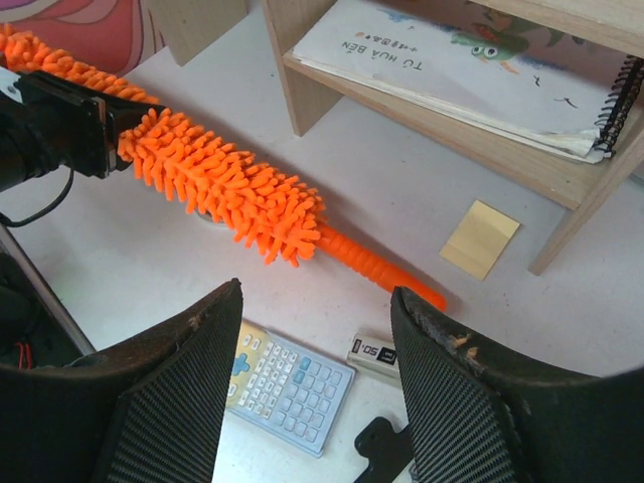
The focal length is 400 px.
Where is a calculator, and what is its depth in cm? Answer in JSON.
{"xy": [287, 387], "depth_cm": 36.3}
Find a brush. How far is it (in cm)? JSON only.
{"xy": [272, 210], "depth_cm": 35.9}
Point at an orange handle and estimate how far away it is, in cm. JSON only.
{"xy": [338, 246], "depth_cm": 36.5}
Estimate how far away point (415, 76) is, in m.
0.35
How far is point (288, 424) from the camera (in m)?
0.35
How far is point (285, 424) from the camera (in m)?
0.35
